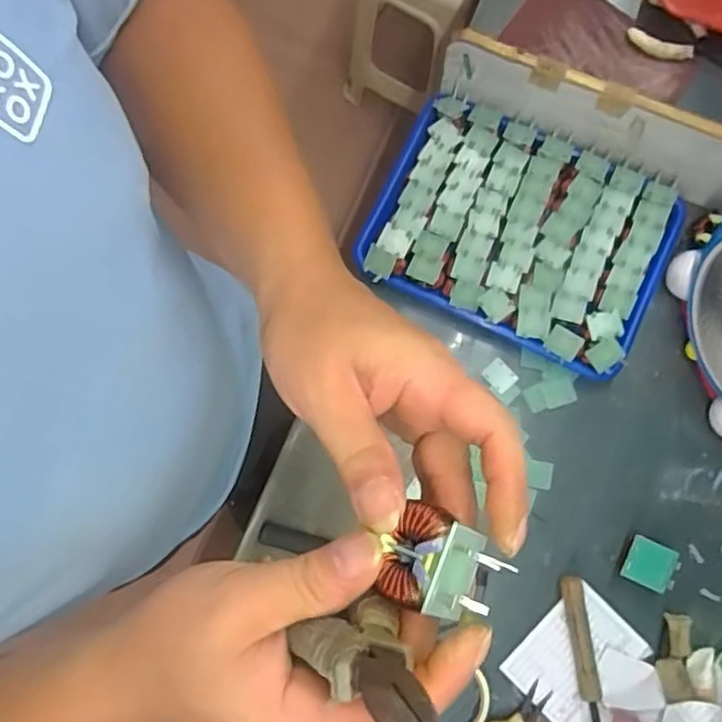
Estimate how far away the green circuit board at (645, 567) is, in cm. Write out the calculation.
Edges: (625, 553), (673, 575)
True size ≈ 5.5 cm
Size in the image = √((673 − 625)² + (575 − 553)²) = 53 px
Focal length ≈ 650 px
Depth = focal length × true size / size in the image = 650 × 5.5 / 53 = 67.5 cm
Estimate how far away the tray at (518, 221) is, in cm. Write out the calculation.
Edges: (391, 168), (655, 292)
True size ≈ 34.3 cm
Size in the image = √((655 − 391)² + (292 − 168)²) = 292 px
Depth = focal length × true size / size in the image = 650 × 34.3 / 292 = 76.4 cm
